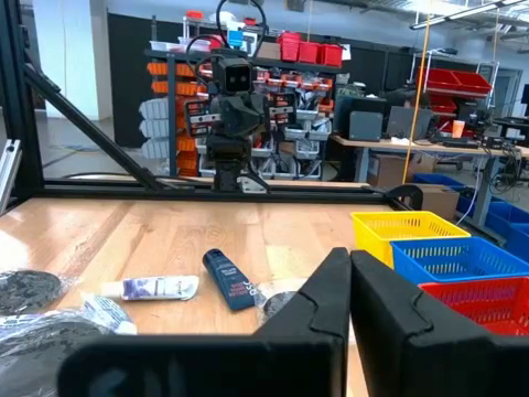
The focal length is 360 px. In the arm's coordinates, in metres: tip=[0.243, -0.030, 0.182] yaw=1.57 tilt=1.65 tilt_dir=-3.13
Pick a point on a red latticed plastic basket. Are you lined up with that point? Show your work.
Red latticed plastic basket: at (511, 304)
Where the gripper would land, going straight down: below the picture
Error right in the picture ≈ 0.241 m
Error up in the picture ≈ 0.275 m
Picture right, in the arm's axes = (cos(yaw), sin(yaw)) = (cos(1.57), sin(1.57)) = (0.001, 1.000)
Picture up, in the arm's axes = (-sin(yaw), cos(yaw)) = (-1.000, 0.001)
Move = error right × picture right + error up × picture up = 0.241 × (0.001, 1.000) + 0.275 × (-1.000, 0.001) = (-0.275, 0.241) m
Goal = tip + move = (0.243, -0.030) + (-0.275, 0.241) = (-0.032, 0.211) m
Distance to move = √((-0.275)² + 0.241²) = 0.366 m
Lined up (within 0.02 m)? 0.366 ≥ 0.02, so no
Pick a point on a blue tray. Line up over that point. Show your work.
Blue tray: at (440, 259)
Where the gripper would land, going straight down: below the picture
Error right in the picture ≈ 0.185 m
Error up in the picture ≈ 0.369 m
Picture right, in the arm's axes = (cos(yaw), sin(yaw)) = (cos(1.57), sin(1.57)) = (0.001, 1.000)
Picture up, in the arm's axes = (-sin(yaw), cos(yaw)) = (-1.000, 0.001)
Move = error right × picture right + error up × picture up = 0.185 × (0.001, 1.000) + 0.369 × (-1.000, 0.001) = (-0.369, 0.185) m
Goal = tip + move = (0.243, -0.030) + (-0.369, 0.185) = (-0.126, 0.155) m
Distance to move = √((-0.369)² + 0.185²) = 0.413 m
Already lined up (within 0.02 m)? 0.413 ≥ 0.02, so no
